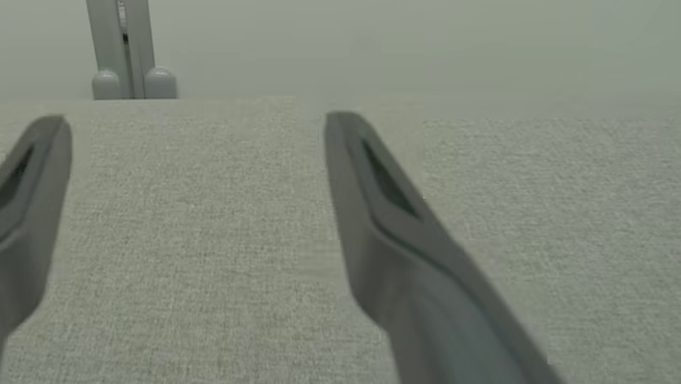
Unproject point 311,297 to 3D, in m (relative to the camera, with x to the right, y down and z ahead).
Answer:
(-0.013, 0.045, 0.292)

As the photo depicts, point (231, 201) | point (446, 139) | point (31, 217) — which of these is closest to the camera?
point (31, 217)

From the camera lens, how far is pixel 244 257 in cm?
30.9

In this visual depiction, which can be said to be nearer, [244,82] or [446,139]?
[446,139]

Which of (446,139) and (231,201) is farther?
(446,139)

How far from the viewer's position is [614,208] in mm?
364

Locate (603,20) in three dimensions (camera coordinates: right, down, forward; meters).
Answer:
(0.288, -0.194, 0.785)

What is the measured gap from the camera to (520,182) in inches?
14.93

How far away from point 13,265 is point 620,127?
41.8cm

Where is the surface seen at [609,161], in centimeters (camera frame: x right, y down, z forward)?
(14.4, -1.9, 40.2)

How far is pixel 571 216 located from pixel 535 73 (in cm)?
49.7

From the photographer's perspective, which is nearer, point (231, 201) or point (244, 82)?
point (231, 201)

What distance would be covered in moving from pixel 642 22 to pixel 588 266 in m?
0.563

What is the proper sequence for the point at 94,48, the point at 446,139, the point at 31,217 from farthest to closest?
the point at 94,48, the point at 446,139, the point at 31,217

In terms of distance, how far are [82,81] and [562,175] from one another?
0.593 m

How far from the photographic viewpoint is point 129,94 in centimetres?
78.6

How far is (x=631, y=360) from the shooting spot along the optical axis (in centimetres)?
28.5

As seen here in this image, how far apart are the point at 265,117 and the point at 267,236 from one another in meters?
0.136

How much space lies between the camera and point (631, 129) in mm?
438

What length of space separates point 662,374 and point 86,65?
675 mm

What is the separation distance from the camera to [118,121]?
424 millimetres

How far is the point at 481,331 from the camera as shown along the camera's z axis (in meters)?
0.079

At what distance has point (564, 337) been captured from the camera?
0.950 ft
